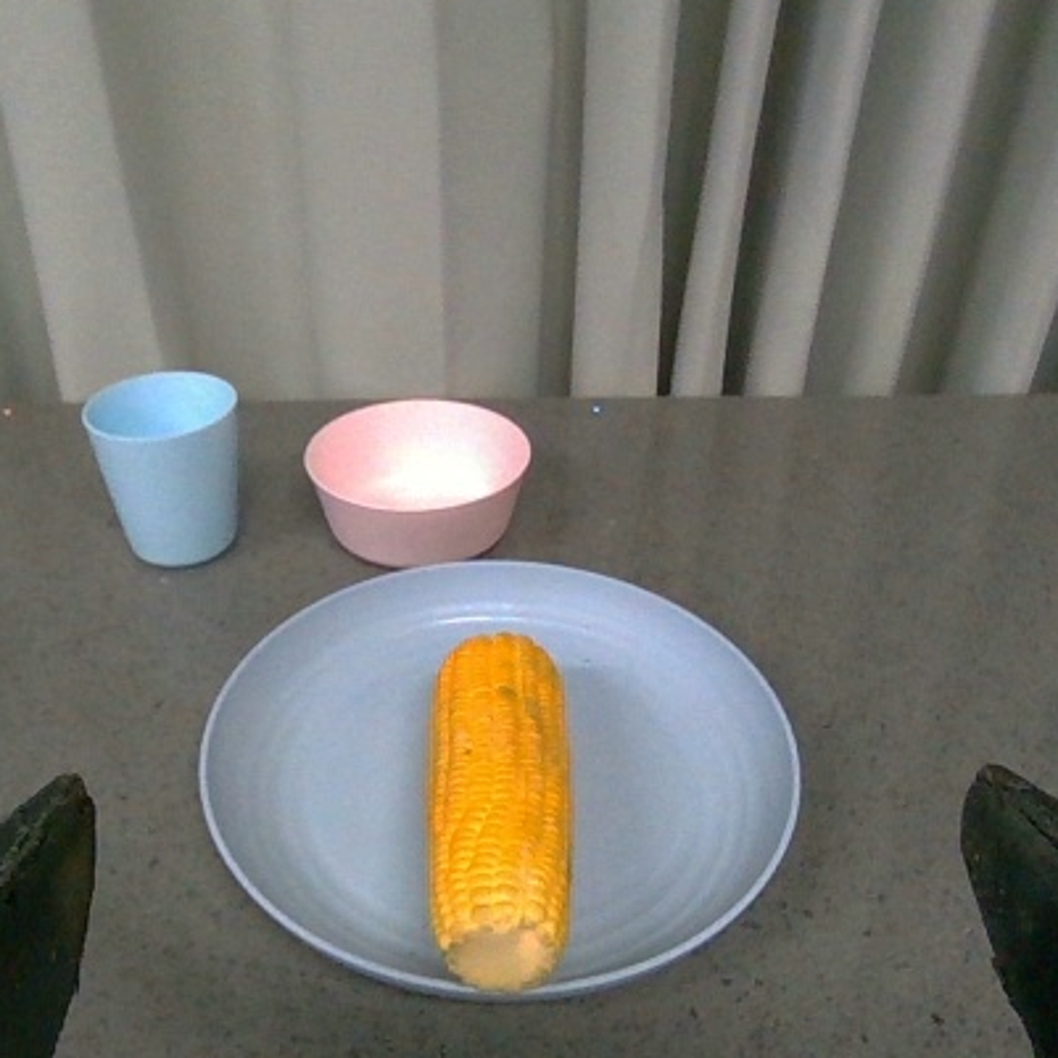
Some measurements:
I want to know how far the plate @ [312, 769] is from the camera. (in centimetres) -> 41.8 cm or so.
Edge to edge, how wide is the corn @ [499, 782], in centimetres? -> 4.6 cm, roughly.
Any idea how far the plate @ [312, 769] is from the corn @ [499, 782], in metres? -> Roughly 0.107 m in a straight line.
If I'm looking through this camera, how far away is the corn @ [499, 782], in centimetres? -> Close to 33.9 cm.
